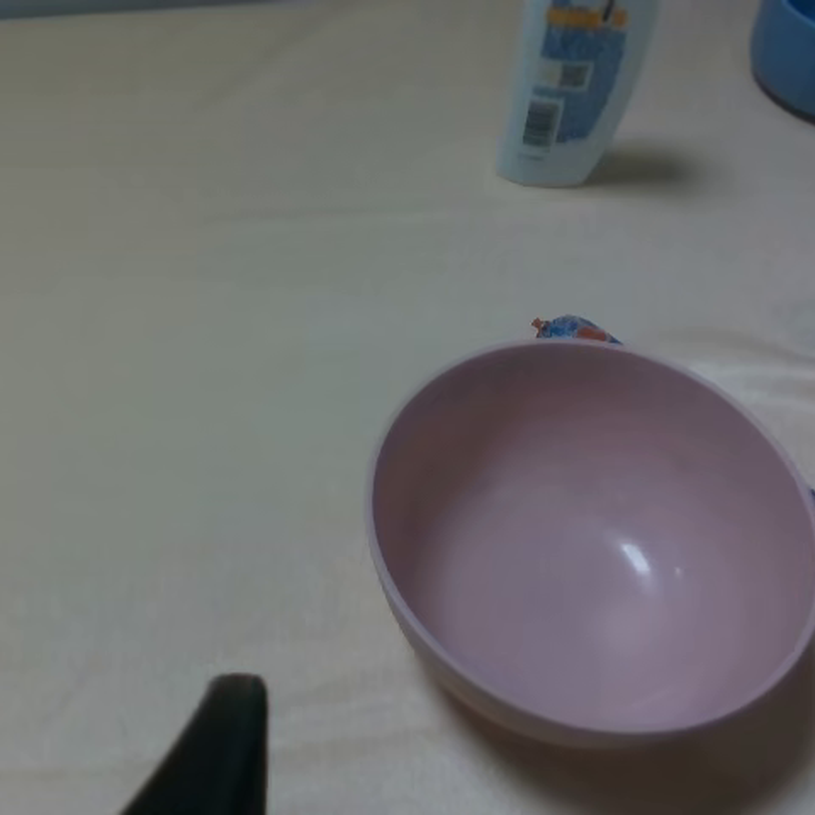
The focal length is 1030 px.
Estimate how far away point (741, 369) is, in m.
0.469
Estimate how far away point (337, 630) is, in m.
0.389
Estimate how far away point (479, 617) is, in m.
0.377
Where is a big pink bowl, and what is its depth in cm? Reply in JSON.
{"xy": [598, 540], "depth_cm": 39.7}
